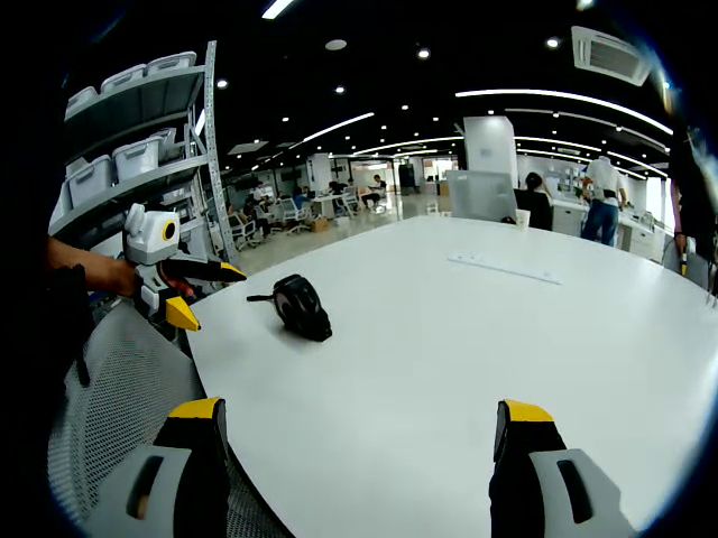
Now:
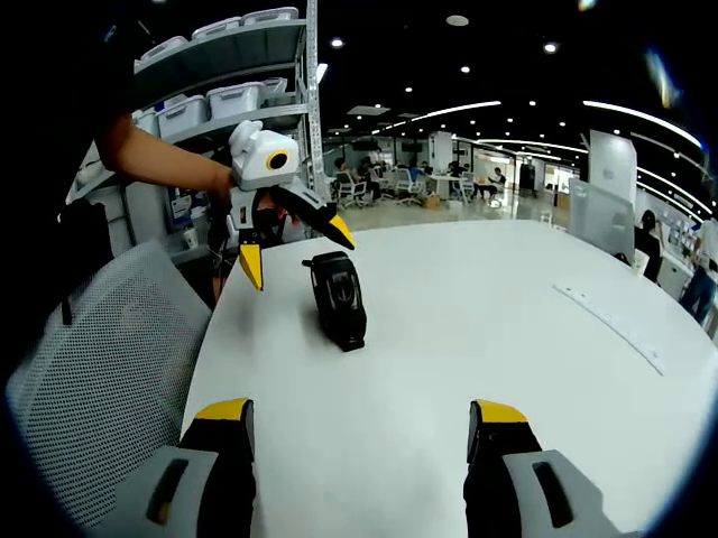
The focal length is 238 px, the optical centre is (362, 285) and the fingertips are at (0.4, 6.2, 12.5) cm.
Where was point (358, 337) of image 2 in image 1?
[327, 327]
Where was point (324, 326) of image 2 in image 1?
[298, 329]
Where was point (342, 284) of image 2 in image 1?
[308, 293]
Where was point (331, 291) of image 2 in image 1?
[300, 301]
